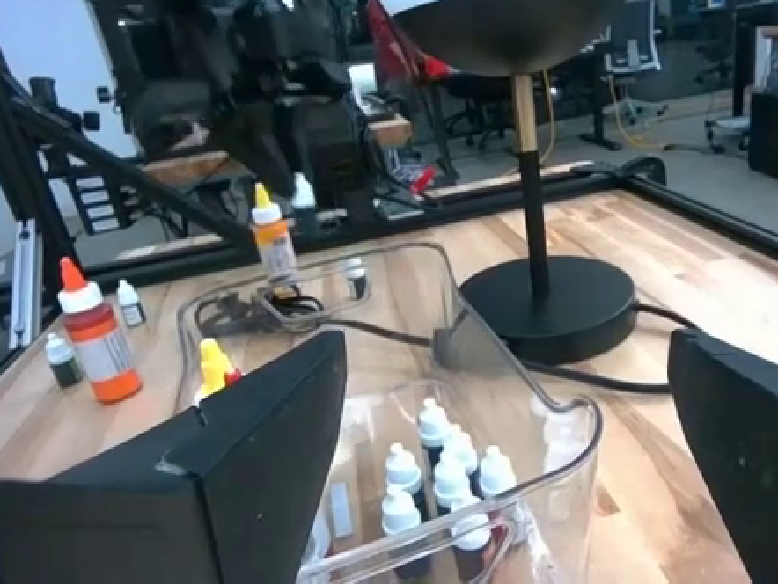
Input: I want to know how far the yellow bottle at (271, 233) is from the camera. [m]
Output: 0.596 m.
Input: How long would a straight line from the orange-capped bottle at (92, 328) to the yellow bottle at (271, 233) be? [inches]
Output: 7.8 in.
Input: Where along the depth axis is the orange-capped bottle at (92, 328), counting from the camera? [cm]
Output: 43.8 cm.
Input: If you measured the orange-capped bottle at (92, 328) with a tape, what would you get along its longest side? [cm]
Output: 12.1 cm.
